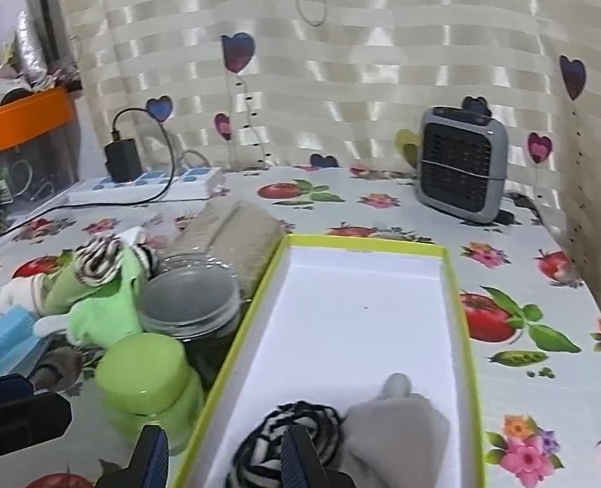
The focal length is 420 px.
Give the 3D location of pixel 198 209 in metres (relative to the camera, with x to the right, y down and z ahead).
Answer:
(-0.138, -0.049, 0.560)

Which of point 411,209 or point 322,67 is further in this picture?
point 322,67

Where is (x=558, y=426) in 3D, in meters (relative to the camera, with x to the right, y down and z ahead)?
(0.184, 0.109, 0.226)

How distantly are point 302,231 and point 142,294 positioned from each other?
0.243 m

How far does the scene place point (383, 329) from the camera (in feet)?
1.042

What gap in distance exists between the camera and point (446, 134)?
19.02 inches

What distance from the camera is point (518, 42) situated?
0.512 meters

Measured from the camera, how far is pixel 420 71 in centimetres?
57.4

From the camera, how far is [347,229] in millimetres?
479

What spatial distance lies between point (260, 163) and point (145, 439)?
2.103 ft

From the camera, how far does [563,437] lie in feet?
0.714

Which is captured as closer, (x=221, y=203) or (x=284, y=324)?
(x=284, y=324)

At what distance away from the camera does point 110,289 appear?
0.298 m

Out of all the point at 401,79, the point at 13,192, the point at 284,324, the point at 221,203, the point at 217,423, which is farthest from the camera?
the point at 13,192

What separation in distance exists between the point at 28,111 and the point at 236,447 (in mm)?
668

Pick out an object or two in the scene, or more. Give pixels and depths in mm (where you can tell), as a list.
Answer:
- black-and-white striped rolled sock (272, 455)
- small grey fan heater (464, 165): 480 mm
- crumpled grey sock (399, 448): 159 mm
- table (562, 421): 230 mm

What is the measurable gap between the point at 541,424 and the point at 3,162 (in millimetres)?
850

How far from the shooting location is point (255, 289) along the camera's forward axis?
318 mm
